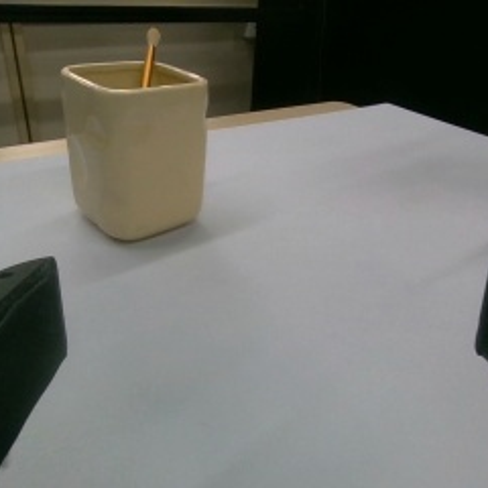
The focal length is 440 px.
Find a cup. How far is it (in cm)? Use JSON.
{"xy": [133, 153], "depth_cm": 28.2}
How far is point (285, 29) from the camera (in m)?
1.396
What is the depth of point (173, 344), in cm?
24.3
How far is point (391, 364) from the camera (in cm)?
24.1
